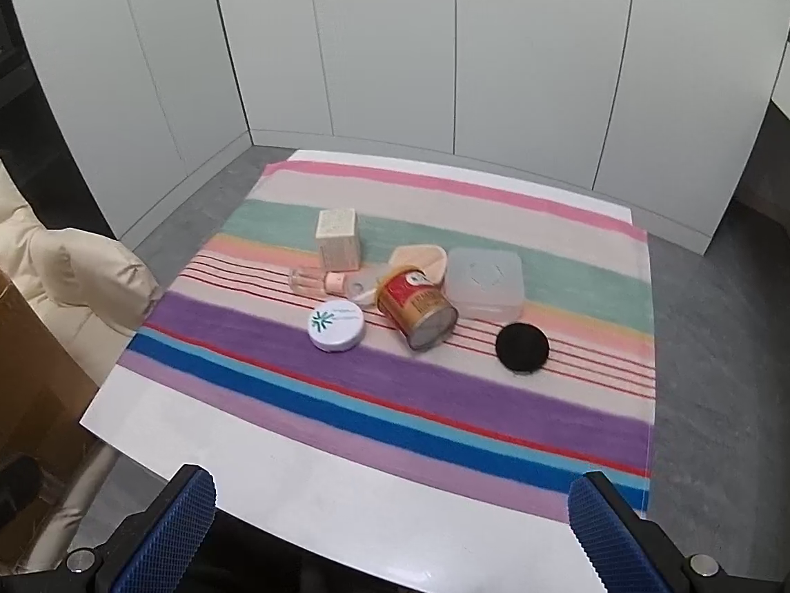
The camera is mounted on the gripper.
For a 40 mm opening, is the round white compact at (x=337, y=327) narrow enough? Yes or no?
No.
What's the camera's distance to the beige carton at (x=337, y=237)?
~43.7 cm.
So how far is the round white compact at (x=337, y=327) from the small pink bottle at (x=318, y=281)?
~7.3 cm.
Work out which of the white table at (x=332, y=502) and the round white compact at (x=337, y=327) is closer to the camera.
The white table.
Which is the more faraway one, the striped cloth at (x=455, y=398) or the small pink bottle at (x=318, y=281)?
The small pink bottle.
